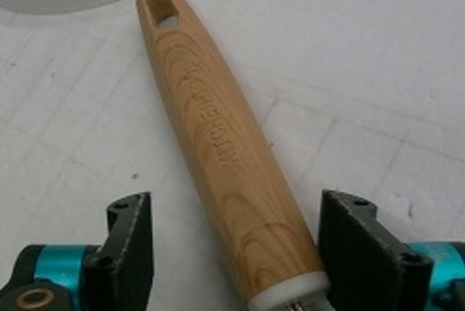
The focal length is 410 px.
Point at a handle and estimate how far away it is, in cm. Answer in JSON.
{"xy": [258, 225], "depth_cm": 10.3}
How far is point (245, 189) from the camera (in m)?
0.106
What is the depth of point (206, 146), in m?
0.115
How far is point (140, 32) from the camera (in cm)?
15.6
